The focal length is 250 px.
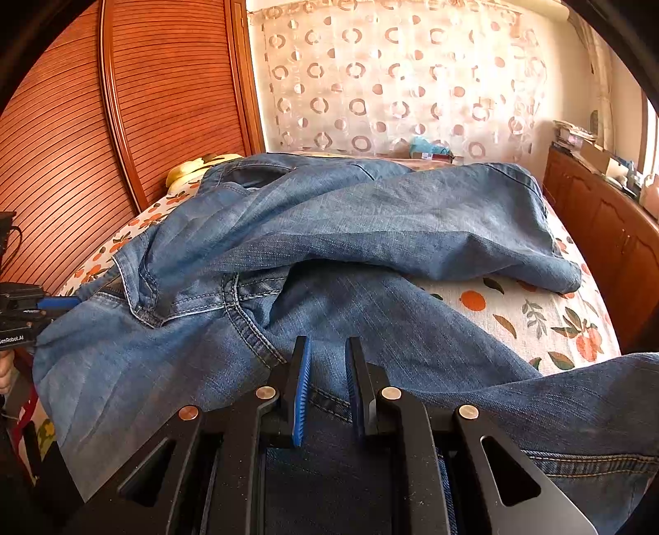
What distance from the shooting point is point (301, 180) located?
0.833ft

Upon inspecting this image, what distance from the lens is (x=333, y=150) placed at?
1895 mm

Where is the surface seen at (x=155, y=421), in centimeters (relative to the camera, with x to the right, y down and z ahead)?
(-10.4, 8.3, 11.1)

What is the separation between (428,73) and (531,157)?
0.978 m

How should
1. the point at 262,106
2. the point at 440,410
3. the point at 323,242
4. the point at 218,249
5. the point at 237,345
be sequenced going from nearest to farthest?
the point at 440,410 < the point at 237,345 < the point at 323,242 < the point at 218,249 < the point at 262,106

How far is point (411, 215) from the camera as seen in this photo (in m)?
0.190

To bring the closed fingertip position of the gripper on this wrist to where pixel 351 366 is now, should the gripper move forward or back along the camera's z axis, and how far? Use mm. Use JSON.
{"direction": "back", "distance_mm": 36}

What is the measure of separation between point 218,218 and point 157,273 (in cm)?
7.3

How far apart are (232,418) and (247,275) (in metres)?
0.125

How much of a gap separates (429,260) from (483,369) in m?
0.084

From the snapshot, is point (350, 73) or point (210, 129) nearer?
point (210, 129)

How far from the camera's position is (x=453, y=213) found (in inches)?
7.69

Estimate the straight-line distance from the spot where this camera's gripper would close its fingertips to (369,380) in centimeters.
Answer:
4.7

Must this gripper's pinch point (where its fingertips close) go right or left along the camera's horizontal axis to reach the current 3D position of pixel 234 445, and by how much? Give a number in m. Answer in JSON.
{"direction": "left", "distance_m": 0.026}

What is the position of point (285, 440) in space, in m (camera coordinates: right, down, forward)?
(-0.012, 0.046, 0.064)

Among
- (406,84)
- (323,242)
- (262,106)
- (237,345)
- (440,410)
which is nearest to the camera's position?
(440,410)

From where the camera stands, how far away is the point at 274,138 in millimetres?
1967

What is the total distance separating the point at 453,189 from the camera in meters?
0.227

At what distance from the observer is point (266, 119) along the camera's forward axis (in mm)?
1855

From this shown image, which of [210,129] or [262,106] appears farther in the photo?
[262,106]

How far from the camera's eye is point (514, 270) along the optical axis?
0.160m

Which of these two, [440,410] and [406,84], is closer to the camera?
[440,410]

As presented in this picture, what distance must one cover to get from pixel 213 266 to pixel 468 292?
0.617 ft

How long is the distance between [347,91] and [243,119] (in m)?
0.959

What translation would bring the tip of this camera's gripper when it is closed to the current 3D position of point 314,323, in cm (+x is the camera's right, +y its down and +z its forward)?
(-0.9, -1.2, 2.6)

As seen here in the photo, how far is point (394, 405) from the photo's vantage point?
7.1cm

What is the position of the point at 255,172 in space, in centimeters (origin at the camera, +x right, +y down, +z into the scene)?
(-10.3, -15.8, 33.4)
